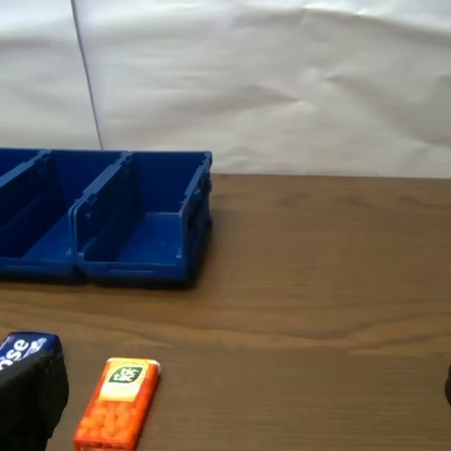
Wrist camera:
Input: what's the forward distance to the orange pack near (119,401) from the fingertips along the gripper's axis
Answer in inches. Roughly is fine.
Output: about 3 inches
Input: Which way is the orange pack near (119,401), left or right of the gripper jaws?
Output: left
